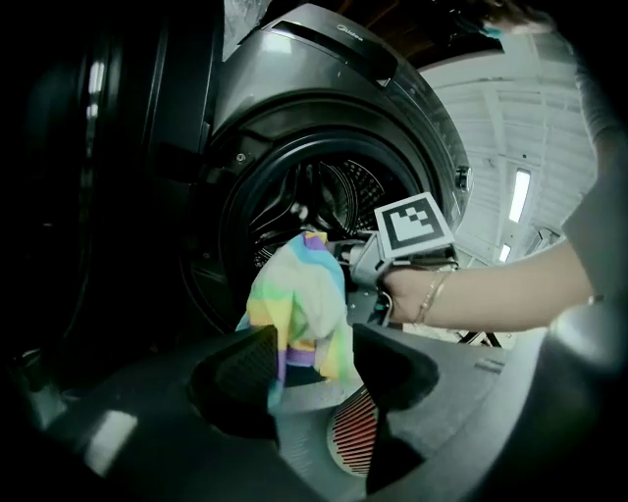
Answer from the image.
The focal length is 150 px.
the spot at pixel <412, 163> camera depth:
19.7 cm.
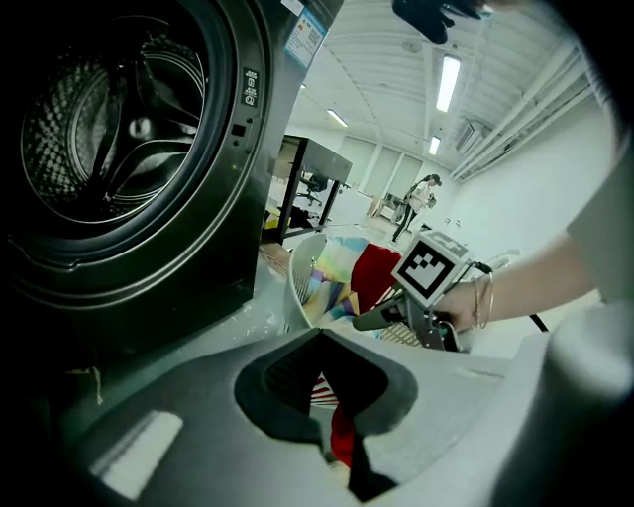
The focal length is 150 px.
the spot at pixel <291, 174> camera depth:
63.4 cm.
